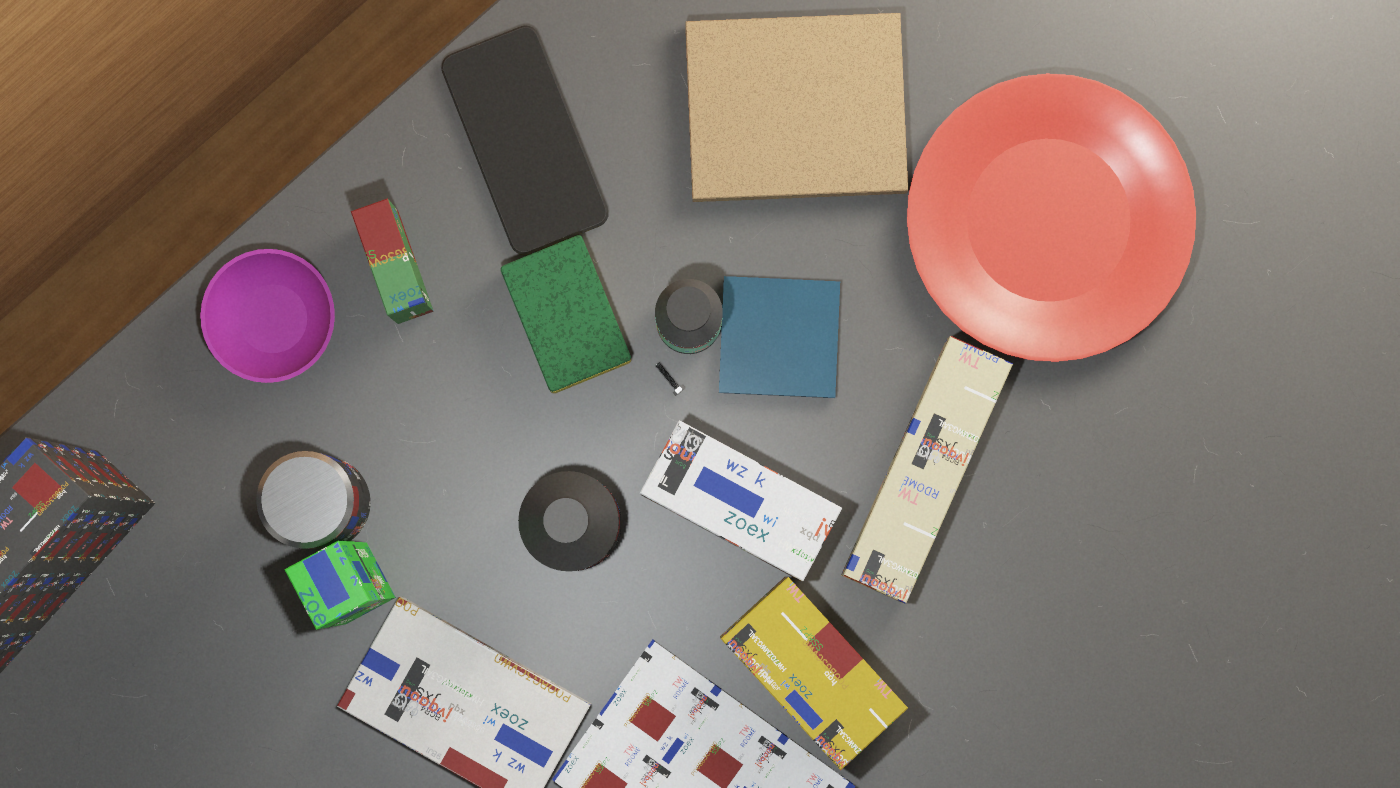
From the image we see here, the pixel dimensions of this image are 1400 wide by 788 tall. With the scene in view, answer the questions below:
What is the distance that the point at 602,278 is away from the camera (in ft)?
7.52

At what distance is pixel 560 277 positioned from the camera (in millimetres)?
2260

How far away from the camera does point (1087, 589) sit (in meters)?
2.28

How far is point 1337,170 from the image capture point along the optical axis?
229.7 centimetres

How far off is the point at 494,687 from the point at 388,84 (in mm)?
898

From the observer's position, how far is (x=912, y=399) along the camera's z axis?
2.29m

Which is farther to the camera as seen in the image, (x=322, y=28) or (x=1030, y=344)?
(x=322, y=28)

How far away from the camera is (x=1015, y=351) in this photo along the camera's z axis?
2267 mm

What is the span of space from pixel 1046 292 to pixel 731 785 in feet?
1.37

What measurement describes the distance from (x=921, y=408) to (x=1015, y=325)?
3.75 inches

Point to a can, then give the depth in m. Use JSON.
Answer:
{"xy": [312, 500], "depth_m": 2.161}

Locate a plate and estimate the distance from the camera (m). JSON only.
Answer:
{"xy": [1051, 217], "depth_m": 2.291}

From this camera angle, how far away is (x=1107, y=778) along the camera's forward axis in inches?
89.52

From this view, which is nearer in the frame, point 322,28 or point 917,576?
point 917,576

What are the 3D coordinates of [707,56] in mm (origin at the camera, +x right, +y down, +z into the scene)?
(5, -241, 2280)

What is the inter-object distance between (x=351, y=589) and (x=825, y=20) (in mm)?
540

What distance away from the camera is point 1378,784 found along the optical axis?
227.4 cm

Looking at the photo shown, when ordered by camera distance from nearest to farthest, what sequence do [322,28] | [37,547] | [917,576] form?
[37,547] → [917,576] → [322,28]

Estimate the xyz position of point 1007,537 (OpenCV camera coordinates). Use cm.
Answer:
(22.0, 10.2, 228.3)
